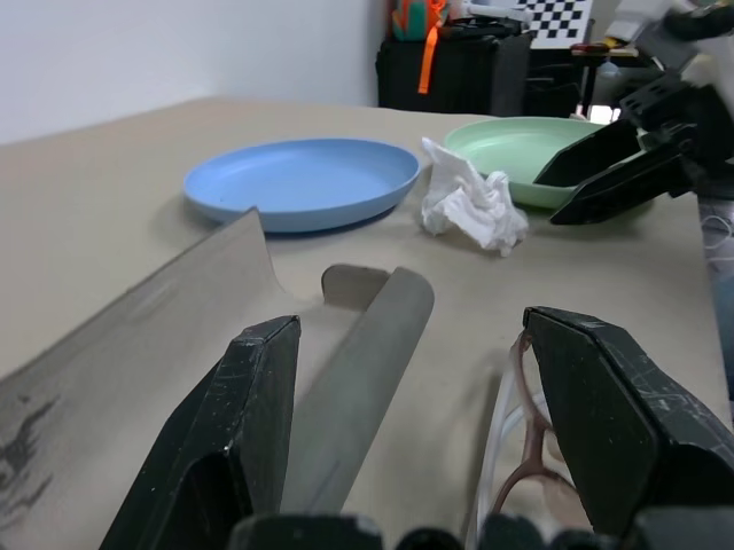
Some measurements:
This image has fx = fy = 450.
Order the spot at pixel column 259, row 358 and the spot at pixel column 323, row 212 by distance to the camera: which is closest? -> The spot at pixel column 259, row 358.
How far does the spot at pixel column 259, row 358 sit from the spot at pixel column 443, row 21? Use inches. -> ~49.0 in.
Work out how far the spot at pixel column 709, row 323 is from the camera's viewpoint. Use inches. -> ~8.7 in.
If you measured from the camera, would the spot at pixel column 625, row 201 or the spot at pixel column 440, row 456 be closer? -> The spot at pixel column 440, row 456.
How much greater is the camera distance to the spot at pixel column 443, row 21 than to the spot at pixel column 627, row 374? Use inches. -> ~41.3 in.
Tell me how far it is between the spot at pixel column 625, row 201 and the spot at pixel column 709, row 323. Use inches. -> ~3.6 in.
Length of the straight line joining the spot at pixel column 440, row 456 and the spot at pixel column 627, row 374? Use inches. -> ~4.1 in.
